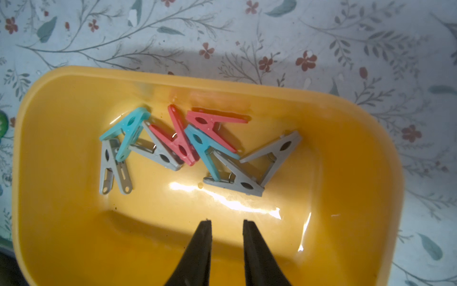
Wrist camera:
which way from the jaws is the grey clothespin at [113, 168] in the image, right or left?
left
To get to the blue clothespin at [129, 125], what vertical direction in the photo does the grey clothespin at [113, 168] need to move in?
up
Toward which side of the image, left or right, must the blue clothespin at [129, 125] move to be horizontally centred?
right
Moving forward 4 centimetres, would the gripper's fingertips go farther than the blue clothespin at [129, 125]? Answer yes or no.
no
